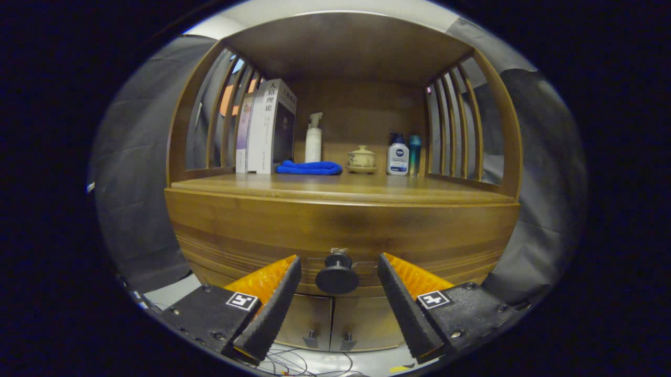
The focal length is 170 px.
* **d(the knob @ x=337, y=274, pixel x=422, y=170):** 19 in
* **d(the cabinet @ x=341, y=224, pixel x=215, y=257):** 7 in
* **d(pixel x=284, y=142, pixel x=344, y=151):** 7 in
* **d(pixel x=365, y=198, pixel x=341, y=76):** 20 in
